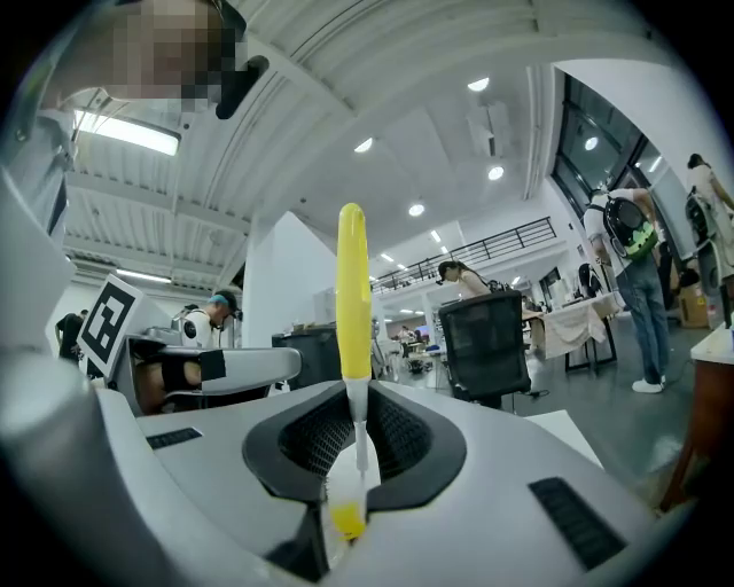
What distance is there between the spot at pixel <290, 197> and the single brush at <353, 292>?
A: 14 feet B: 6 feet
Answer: B
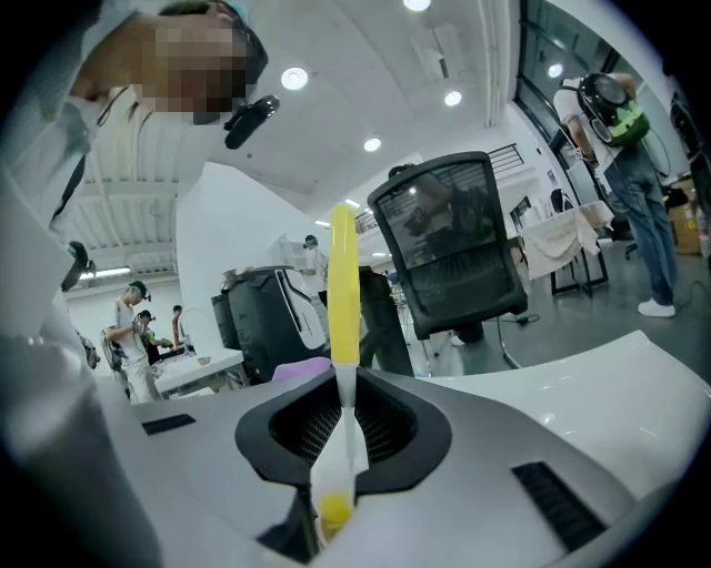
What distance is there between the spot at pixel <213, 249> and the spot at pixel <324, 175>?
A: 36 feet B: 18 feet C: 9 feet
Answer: B
